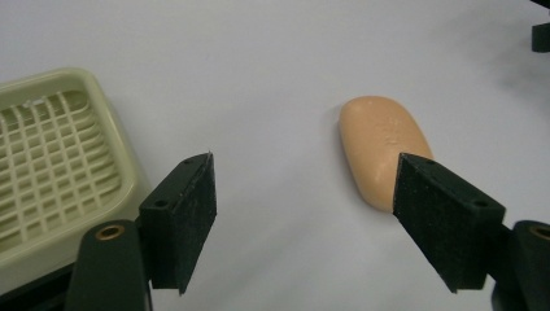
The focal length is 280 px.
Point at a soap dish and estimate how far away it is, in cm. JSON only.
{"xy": [52, 161], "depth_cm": 16.4}
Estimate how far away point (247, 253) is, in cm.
15.8
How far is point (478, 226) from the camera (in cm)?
6.6
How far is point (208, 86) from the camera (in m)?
0.230
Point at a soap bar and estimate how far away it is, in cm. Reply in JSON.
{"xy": [379, 141], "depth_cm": 17.7}
